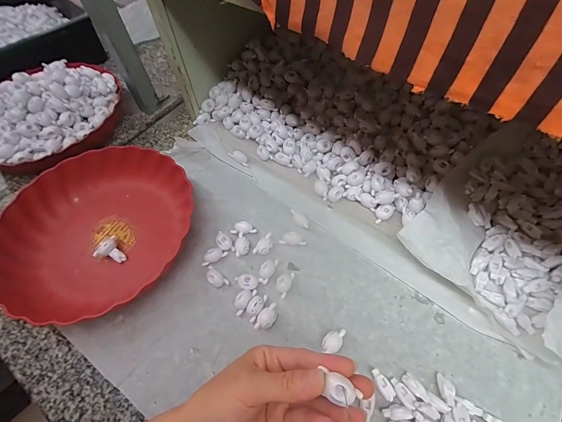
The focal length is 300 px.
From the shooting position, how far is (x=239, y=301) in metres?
0.34

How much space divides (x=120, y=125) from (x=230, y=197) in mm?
265

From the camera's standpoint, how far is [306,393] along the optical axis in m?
0.21

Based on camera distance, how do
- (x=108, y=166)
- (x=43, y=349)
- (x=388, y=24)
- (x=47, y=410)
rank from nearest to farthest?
(x=388, y=24) → (x=47, y=410) → (x=43, y=349) → (x=108, y=166)

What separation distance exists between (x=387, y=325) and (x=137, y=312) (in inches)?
11.37

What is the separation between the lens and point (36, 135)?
0.44 metres

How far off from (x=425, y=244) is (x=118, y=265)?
0.38 m

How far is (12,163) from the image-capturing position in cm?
43.4

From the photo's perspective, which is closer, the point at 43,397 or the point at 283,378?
the point at 283,378

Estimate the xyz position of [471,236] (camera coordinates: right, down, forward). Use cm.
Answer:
(21.9, 2.9, 34.2)

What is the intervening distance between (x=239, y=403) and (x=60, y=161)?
42.7cm

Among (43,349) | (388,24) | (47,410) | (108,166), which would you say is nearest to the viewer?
(388,24)

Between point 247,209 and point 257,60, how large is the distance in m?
0.26

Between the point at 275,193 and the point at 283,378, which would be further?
the point at 275,193

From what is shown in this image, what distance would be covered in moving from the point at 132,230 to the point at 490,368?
0.46 m

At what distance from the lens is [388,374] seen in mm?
307

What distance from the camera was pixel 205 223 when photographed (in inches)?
16.19

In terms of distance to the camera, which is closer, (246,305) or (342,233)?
(246,305)

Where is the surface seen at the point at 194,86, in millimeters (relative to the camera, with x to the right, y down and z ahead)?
(-135, -193, 464)

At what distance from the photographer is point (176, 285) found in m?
0.37

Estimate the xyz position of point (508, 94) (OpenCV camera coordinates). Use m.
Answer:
(0.138, -0.070, 0.180)

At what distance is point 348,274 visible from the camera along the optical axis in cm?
36.8

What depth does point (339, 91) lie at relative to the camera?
1.567 ft
